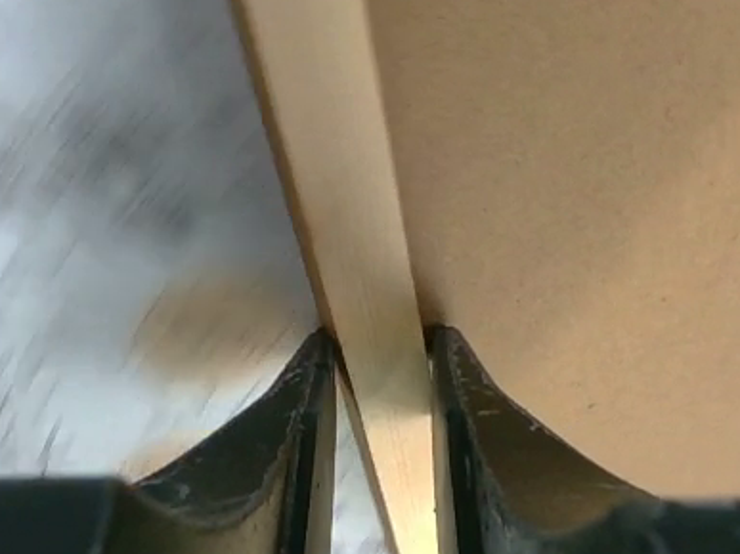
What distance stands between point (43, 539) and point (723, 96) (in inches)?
6.01

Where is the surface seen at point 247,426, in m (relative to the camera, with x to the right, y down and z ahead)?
(-0.015, 0.019, 0.094)

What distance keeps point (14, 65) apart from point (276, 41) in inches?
1.45

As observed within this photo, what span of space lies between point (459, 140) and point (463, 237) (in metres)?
0.021

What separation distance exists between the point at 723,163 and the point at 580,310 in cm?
4.5

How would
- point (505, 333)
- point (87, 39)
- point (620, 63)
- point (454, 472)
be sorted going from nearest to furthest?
point (454, 472)
point (87, 39)
point (620, 63)
point (505, 333)

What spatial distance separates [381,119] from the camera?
0.415 feet

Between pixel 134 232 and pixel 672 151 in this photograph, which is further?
pixel 672 151

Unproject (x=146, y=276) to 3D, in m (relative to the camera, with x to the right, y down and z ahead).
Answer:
(-0.039, 0.000, 0.131)

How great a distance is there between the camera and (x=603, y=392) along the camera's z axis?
0.627 feet

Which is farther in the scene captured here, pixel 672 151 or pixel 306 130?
pixel 672 151

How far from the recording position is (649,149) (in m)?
0.151

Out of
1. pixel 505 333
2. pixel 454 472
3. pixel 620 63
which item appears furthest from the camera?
pixel 505 333

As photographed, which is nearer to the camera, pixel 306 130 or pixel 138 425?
pixel 306 130

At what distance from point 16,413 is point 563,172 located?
0.112m

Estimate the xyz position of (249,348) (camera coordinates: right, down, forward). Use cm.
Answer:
(-2.3, 1.4, 14.8)

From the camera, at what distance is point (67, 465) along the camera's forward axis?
0.490 ft

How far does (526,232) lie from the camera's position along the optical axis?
15.2 cm

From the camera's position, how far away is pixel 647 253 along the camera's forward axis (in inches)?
6.59

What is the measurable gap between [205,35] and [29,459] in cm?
8.8

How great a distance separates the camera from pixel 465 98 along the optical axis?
0.130m

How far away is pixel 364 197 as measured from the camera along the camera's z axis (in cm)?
13.3

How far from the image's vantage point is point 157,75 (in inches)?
4.41
